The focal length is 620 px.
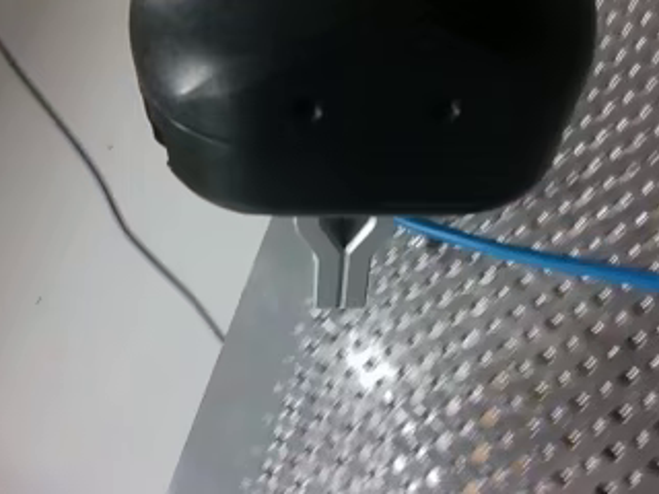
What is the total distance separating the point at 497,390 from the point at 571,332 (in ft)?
0.17

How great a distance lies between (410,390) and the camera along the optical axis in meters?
0.36

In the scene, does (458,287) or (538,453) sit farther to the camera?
(458,287)

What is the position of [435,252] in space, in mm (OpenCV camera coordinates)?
(65, 3, 388)

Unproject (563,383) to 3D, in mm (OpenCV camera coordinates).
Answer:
(123, 72, 337)

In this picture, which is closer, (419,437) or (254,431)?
(419,437)

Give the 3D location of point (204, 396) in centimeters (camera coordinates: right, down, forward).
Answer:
(-8.1, 9.7, 40.0)

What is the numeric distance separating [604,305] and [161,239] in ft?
0.99

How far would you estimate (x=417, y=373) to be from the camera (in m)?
0.36

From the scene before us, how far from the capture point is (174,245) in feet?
1.50

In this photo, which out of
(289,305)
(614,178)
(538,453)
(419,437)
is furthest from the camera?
(289,305)

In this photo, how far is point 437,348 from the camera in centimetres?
36.5

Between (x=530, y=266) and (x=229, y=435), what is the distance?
20.7 centimetres

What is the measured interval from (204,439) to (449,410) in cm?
15.3

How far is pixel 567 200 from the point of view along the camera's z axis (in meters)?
0.38

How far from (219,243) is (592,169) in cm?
24.4

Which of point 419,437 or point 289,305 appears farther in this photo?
point 289,305

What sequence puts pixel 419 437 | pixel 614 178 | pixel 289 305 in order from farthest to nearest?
pixel 289 305
pixel 614 178
pixel 419 437

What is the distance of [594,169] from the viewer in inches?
14.87

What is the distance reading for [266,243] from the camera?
0.43m

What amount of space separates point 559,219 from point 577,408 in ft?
0.35

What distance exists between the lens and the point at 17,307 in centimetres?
74.3

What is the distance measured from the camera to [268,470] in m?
0.37
